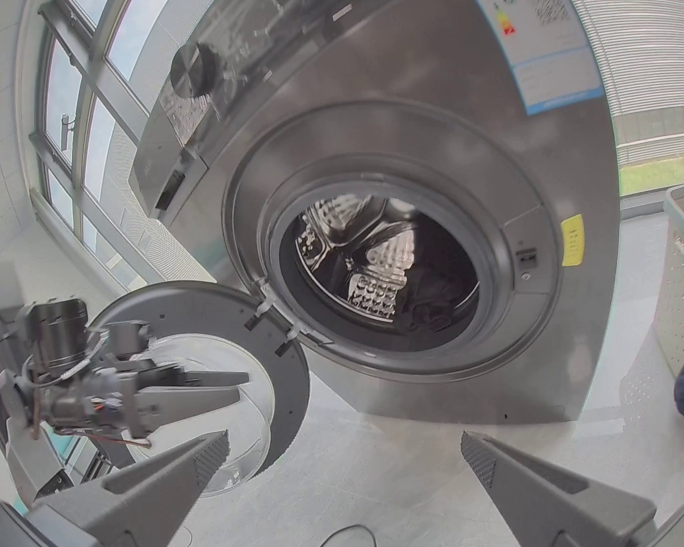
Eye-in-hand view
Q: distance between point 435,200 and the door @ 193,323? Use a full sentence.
Taking depth into account, point 435,200 and the door @ 193,323 are 37.6 centimetres apart.
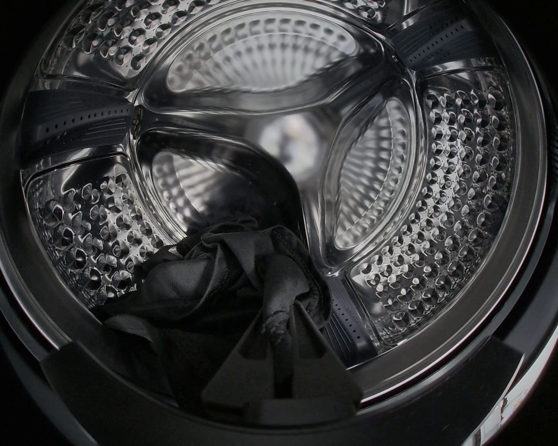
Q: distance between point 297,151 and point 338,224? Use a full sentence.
Taking depth into account, point 297,151 and point 338,224 are 14.1 centimetres apart.
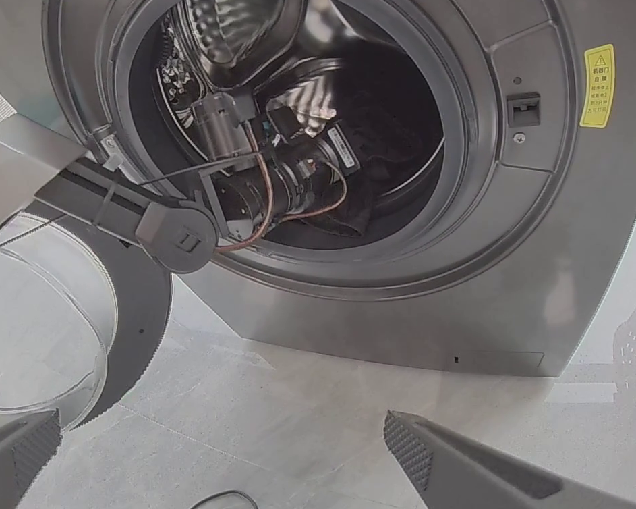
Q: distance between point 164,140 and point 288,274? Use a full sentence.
Taking depth into account, point 164,140 and point 288,274 are 22.7 centimetres apart.
